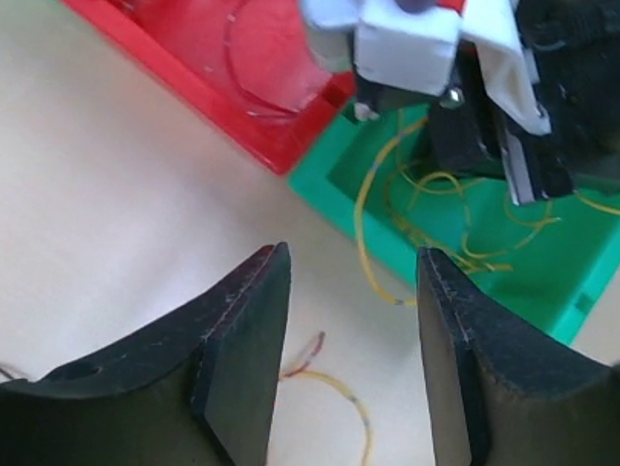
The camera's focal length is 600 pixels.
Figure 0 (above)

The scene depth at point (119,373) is 8 cm.
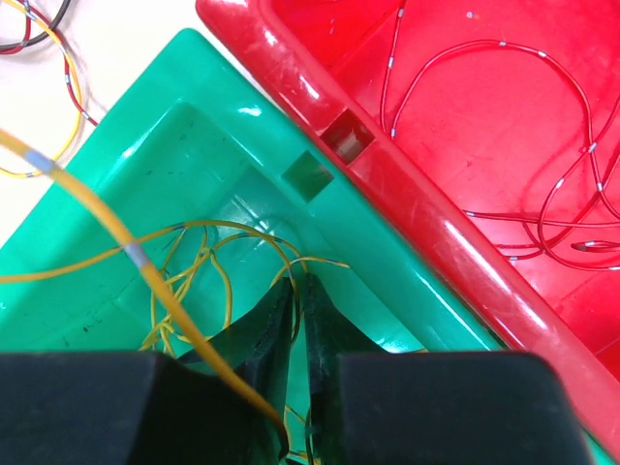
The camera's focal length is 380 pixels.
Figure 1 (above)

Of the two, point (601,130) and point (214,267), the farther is point (214,267).
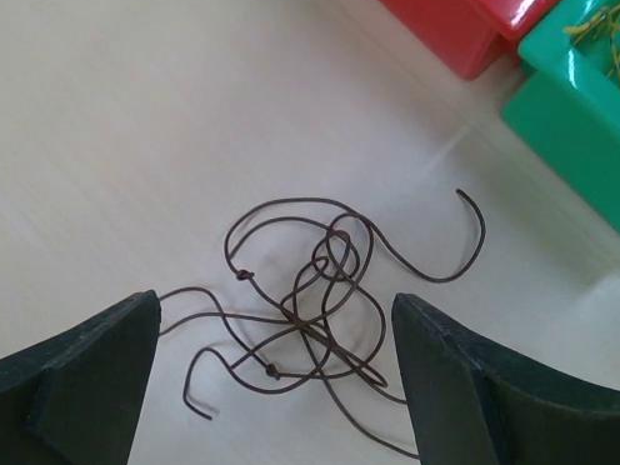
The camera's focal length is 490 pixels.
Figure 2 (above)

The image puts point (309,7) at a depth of 24 cm.
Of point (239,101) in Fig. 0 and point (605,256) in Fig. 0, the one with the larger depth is point (239,101) in Fig. 0.
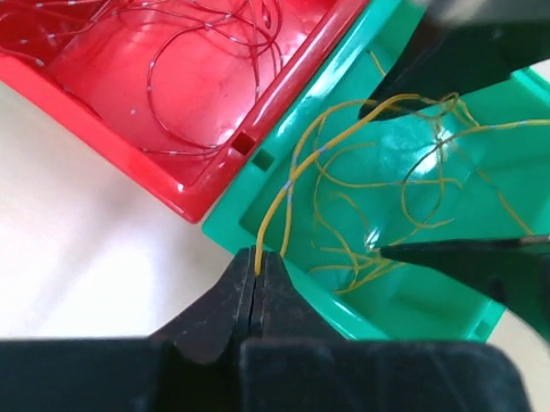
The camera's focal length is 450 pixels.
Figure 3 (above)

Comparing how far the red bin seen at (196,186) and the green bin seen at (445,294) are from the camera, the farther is the green bin.
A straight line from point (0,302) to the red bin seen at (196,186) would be 13 cm long.
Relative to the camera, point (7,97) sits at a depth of 22 cm.
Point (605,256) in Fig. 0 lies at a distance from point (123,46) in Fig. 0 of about 20 cm.
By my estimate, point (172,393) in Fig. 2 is 24 cm from the camera.
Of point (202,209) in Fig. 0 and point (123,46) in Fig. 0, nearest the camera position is point (123,46) in Fig. 0.
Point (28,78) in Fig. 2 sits 26 cm from the camera.
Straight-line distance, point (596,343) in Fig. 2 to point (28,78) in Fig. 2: 31 cm.
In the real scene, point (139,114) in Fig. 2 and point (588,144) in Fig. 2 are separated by 20 cm, point to point.
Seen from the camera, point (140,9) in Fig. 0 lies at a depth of 28 cm.
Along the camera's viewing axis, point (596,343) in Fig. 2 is 22 cm out.
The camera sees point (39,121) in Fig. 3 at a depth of 22 cm.
